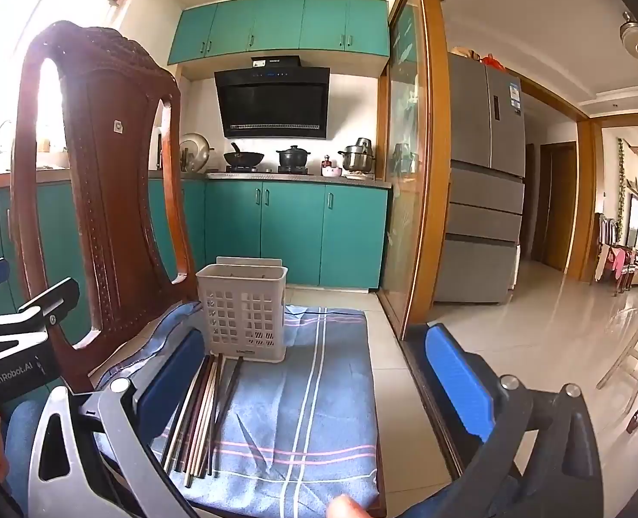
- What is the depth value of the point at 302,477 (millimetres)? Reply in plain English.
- In camera coordinates, the point at 302,477 has a depth of 212 millimetres.
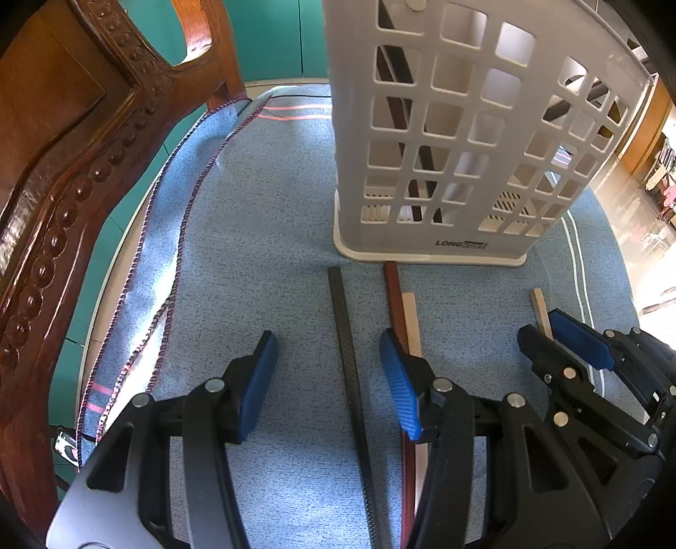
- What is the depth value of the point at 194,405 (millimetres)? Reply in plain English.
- In camera coordinates, the point at 194,405 has a depth of 65 millimetres.
